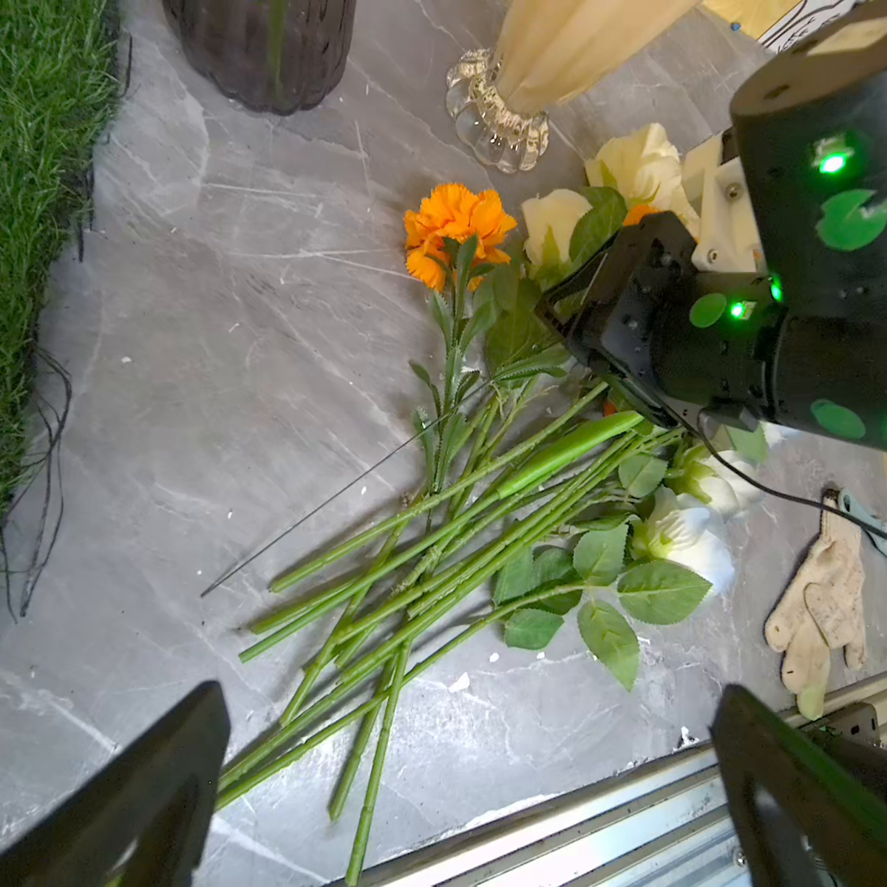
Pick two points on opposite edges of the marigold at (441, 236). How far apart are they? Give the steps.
True span ~ 6.9 cm
Opposite edges: (406, 252), (504, 210)
Span in the image = sqrt((504 - 406)**2 + (252 - 210)**2) = 107 px
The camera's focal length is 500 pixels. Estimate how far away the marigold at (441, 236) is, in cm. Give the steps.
Depth = focal length * true span / span in the image = 500 * 6.9 / 107 = 32.2 cm
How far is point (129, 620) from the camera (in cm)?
23.7
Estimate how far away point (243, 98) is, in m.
0.294
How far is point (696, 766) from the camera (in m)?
0.390
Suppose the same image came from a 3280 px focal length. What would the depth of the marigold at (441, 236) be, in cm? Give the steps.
Depth = focal length * true span / span in the image = 3280 * 6.9 / 107 = 211.5 cm
